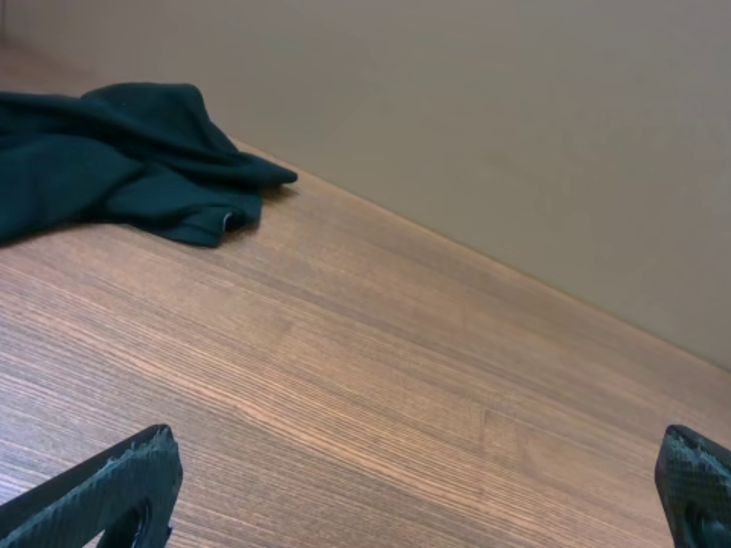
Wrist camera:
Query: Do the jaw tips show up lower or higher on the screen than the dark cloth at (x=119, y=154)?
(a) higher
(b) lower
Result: (b)
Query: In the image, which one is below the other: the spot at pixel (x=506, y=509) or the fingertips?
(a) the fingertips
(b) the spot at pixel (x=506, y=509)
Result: (b)
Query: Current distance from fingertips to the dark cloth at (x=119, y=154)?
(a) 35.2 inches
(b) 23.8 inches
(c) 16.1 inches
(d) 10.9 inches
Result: (c)
